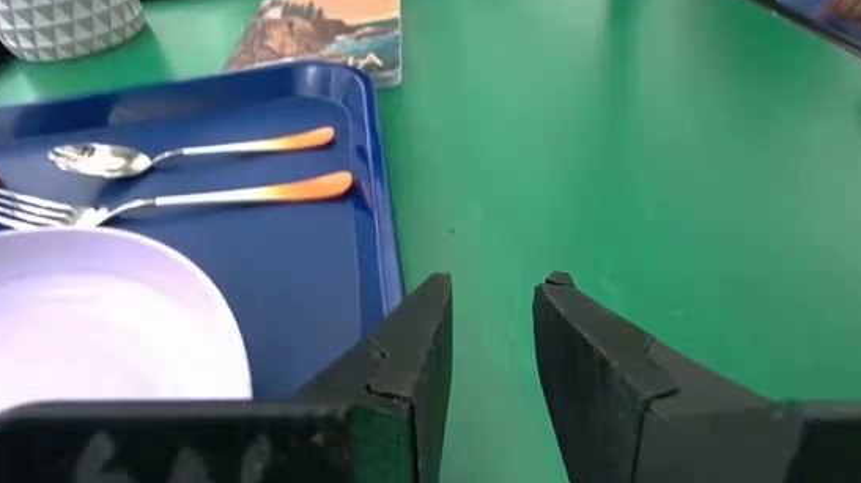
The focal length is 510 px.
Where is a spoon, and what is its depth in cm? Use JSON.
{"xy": [90, 159], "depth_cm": 34.9}
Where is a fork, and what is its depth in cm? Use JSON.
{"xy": [18, 210], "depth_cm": 32.6}
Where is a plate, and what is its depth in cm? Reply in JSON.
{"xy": [87, 318], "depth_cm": 25.1}
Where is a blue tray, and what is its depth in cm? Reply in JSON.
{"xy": [301, 265], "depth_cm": 27.0}
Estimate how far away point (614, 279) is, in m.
0.25
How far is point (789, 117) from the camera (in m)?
0.35
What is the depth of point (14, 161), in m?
0.39
